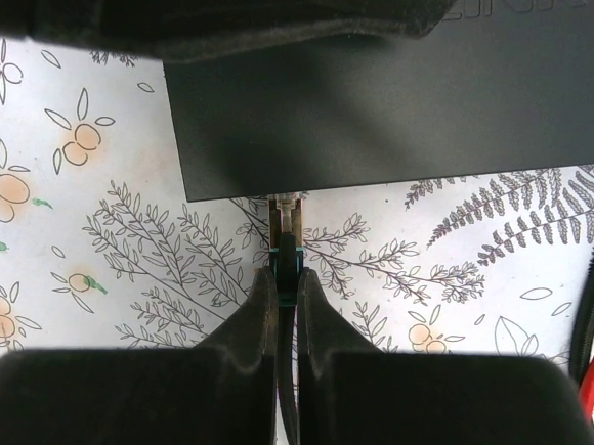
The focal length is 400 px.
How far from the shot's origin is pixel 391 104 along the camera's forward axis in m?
0.118

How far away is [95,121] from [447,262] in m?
0.142

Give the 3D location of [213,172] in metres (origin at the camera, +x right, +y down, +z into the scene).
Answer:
(-0.025, -0.015, 0.123)

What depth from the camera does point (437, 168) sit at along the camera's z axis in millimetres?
123

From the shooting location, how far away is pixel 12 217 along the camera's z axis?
0.152 meters

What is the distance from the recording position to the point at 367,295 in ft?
0.532

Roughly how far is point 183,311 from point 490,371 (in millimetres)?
147

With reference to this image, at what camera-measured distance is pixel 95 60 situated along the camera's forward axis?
0.137 m

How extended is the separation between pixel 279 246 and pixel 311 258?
0.023 metres

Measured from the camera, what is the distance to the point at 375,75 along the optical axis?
0.116 meters

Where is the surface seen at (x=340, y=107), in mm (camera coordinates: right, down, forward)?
(13, -33, 118)

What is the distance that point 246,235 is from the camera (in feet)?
0.508

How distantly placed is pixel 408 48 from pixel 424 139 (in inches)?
1.03

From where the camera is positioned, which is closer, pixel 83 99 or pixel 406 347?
pixel 83 99

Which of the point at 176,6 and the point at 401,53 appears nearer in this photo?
the point at 176,6

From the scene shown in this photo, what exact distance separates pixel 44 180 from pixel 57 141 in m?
0.016

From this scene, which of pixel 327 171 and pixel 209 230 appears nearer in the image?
pixel 327 171

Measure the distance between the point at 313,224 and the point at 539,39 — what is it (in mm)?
91

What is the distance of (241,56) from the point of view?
0.114m

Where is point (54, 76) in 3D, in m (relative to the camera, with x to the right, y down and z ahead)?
(-0.084, -0.051, 0.138)

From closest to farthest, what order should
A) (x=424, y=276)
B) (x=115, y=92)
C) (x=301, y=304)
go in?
(x=301, y=304), (x=115, y=92), (x=424, y=276)

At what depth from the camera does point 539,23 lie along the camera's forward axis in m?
0.112

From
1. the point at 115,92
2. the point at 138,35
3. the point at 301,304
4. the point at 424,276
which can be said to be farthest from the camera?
the point at 424,276
